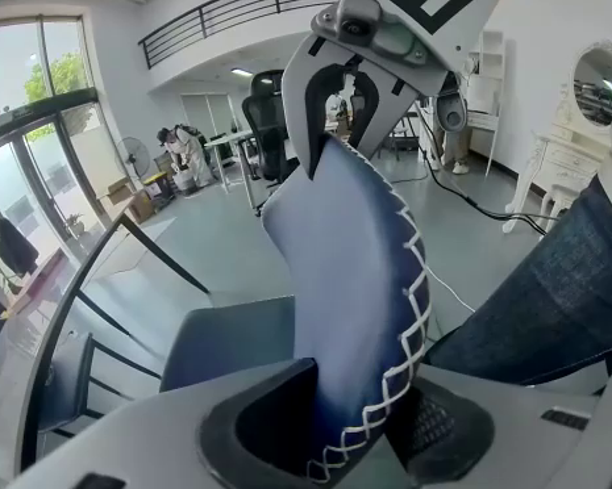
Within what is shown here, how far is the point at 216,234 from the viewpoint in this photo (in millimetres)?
1910

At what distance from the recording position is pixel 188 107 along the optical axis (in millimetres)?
4603

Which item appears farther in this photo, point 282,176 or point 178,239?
point 178,239

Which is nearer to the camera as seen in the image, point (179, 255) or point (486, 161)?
point (179, 255)

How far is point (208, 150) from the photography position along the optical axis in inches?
143.92

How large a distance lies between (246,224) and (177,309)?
3.213 ft

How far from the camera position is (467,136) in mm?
1816

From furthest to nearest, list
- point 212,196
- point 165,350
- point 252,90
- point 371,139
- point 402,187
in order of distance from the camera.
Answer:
point 212,196 → point 402,187 → point 252,90 → point 165,350 → point 371,139

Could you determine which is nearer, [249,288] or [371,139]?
[371,139]

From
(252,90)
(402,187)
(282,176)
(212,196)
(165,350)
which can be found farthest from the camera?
(212,196)

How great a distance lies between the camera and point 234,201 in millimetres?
2508

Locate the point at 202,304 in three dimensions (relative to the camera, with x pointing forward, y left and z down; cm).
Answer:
(121.3, 68.4, 37.4)

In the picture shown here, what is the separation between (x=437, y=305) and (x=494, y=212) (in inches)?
49.20

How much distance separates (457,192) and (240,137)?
2146 millimetres

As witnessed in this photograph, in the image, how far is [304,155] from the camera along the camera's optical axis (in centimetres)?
15.8

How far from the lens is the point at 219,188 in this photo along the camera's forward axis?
323.4 cm

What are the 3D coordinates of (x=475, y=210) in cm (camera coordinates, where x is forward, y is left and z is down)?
(134.9, -145.8, -33.0)

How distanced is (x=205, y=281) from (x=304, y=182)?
1.453 metres

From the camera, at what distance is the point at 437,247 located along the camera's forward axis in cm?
112.8

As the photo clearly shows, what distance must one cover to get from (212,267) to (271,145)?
1.055 metres

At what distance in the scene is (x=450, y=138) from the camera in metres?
1.889

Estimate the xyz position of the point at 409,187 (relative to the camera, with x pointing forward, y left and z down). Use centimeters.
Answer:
(187.6, -107.0, -62.5)

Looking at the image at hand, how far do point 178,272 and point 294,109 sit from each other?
1187mm
